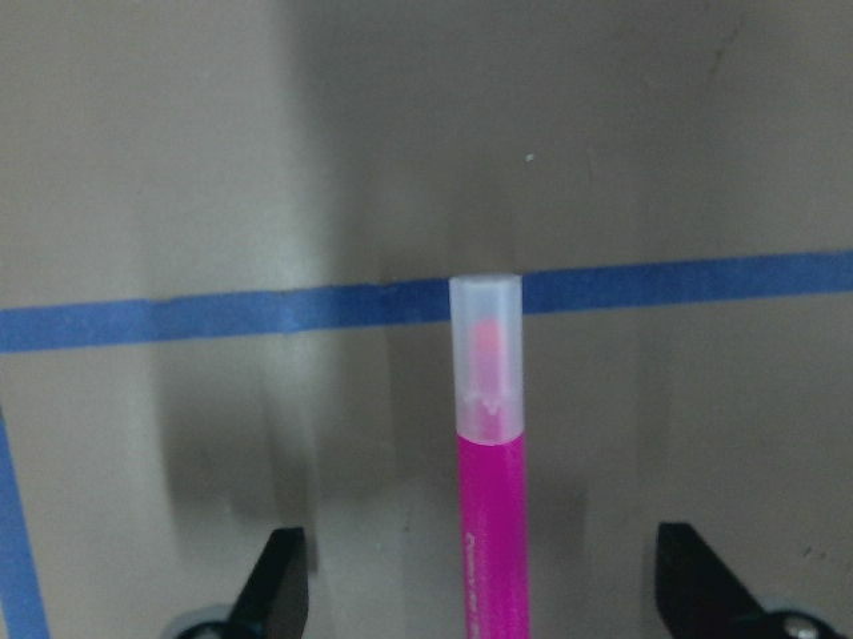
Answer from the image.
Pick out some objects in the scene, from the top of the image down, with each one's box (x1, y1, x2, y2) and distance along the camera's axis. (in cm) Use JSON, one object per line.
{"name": "blue tape", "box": [0, 252, 853, 353], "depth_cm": 14.1}
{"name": "pink marker", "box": [450, 276, 529, 639], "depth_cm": 13.6}
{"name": "blue tape", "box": [0, 415, 49, 639], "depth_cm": 15.2}

